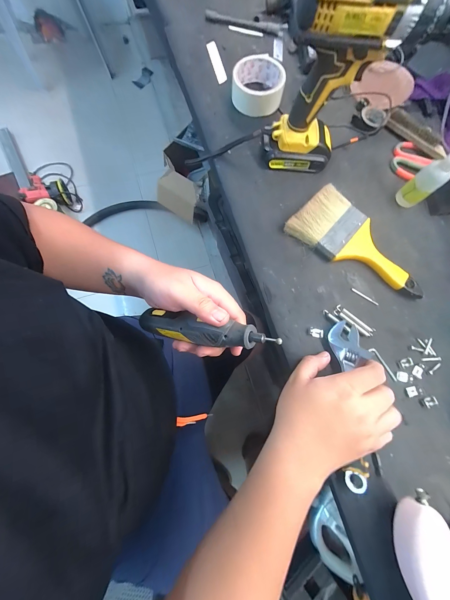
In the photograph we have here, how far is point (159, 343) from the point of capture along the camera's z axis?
0.47 m

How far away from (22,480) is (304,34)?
1.523 feet

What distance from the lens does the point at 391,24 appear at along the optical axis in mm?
225

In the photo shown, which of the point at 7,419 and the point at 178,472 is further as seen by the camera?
the point at 178,472

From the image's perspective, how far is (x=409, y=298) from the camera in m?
0.35

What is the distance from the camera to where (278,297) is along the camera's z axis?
0.34m

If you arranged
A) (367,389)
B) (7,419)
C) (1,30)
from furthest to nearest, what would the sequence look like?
1. (1,30)
2. (367,389)
3. (7,419)

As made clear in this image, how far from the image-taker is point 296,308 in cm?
34.1

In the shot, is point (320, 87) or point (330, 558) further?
point (330, 558)

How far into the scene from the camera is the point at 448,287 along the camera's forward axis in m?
0.36

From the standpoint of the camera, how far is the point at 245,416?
0.96 meters

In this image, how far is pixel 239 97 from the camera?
1.326 feet

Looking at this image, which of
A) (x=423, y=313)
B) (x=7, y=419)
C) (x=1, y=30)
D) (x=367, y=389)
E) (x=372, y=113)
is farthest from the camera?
(x=1, y=30)

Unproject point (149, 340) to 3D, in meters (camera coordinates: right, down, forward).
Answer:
(-0.148, 0.080, 0.440)

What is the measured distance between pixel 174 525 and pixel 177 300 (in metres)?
0.41

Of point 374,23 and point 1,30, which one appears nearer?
point 374,23

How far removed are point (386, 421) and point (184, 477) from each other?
0.37 m

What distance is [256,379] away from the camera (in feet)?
3.18

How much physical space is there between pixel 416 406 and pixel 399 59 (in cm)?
67.1

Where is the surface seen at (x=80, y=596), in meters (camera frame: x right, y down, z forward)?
(-0.106, 0.219, 0.166)

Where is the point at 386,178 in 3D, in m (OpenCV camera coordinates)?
(0.290, -0.220, 0.406)

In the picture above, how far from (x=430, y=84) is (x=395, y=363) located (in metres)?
0.57

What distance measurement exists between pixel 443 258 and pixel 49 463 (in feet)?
1.88
